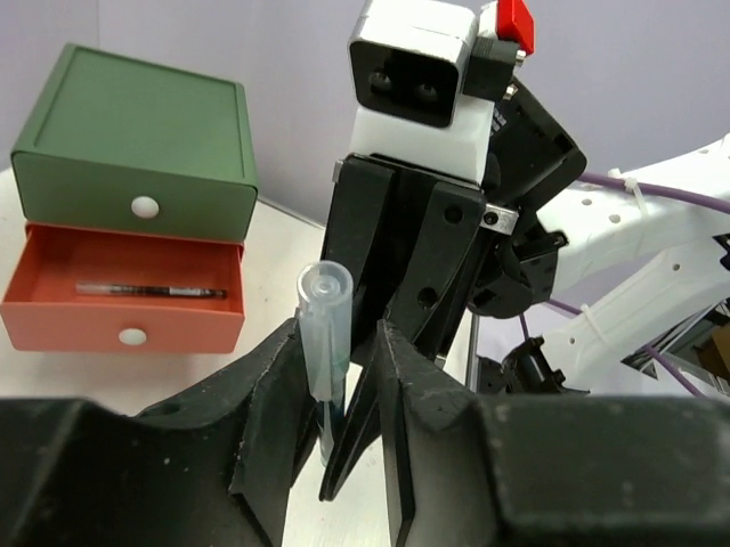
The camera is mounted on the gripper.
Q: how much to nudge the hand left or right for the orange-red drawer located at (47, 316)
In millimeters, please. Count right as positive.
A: -238
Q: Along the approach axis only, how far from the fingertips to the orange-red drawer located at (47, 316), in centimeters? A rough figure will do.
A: 11
